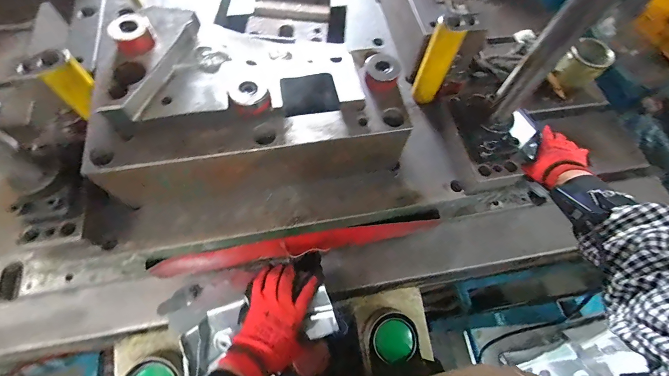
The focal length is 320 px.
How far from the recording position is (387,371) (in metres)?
0.508

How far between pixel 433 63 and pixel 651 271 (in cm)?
35.2

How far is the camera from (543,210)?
0.608 meters

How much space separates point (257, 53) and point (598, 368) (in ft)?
3.509

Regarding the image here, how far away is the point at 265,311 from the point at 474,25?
51.0cm

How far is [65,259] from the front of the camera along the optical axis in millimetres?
409

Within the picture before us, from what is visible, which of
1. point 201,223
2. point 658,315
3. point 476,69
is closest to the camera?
point 658,315

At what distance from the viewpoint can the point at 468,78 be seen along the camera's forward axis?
70.0 centimetres

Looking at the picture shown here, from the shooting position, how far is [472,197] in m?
0.484

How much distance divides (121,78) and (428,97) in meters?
0.422

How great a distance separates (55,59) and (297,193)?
0.318m

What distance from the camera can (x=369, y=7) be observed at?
25.13 inches

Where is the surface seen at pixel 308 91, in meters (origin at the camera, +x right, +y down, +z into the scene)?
(-0.035, -0.127, 0.421)

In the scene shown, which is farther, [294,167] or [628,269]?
[294,167]

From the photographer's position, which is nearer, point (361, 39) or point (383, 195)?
point (383, 195)

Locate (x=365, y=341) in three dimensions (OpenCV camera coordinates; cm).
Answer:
(5.1, 25.0, 52.1)

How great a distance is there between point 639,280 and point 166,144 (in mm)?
514

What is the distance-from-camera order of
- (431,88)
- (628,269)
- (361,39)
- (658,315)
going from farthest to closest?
(361,39) > (431,88) > (628,269) > (658,315)

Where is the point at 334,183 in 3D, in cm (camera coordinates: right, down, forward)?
(0.0, -0.6, 46.4)

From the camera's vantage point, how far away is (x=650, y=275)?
30.7 centimetres

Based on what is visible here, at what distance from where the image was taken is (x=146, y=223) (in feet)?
1.391

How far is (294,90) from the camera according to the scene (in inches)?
16.38

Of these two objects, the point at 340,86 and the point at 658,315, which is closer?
the point at 658,315
